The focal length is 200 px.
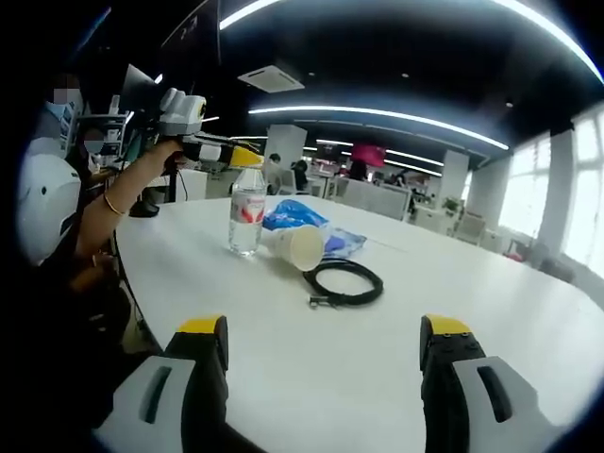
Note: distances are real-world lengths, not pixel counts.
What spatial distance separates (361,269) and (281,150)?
221.28 inches

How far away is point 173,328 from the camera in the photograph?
0.150 metres

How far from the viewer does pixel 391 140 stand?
508.5 centimetres

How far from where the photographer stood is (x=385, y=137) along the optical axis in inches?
200.85

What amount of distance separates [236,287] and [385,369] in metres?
0.219

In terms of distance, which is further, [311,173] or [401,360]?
[311,173]

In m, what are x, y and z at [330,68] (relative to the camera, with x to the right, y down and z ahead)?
(0.159, -2.727, 2.559)

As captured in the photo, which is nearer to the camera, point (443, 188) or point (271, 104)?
point (271, 104)

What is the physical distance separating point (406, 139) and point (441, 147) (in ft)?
3.554

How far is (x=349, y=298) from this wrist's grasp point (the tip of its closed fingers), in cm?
15.1

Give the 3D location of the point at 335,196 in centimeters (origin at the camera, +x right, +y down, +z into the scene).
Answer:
(20.6, -48.8, 286.2)

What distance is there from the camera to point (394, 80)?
8.125ft

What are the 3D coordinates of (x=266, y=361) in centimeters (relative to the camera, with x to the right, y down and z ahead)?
(-5.2, 12.4, 15.5)

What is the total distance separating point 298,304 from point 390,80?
3.651 metres

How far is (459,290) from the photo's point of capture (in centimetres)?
36.8

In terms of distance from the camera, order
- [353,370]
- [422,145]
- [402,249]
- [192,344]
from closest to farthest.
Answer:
1. [192,344]
2. [353,370]
3. [402,249]
4. [422,145]

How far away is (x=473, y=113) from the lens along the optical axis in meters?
2.382

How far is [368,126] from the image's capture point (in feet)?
16.542

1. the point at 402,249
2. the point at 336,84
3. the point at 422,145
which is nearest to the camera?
the point at 402,249

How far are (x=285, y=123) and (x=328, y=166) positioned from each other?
249.6 cm

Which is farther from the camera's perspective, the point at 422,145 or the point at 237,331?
the point at 422,145

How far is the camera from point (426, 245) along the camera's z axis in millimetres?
702

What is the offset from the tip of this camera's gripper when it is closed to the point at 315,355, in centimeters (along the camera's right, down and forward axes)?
(-1.7, 7.2, 4.9)

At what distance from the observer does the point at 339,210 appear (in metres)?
1.055

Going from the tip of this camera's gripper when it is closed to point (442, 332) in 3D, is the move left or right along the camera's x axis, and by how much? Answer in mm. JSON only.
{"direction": "right", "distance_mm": 50}

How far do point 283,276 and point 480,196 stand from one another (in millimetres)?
5792

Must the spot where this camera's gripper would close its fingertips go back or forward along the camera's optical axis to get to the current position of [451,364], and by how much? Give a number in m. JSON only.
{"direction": "back", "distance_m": 0.074}
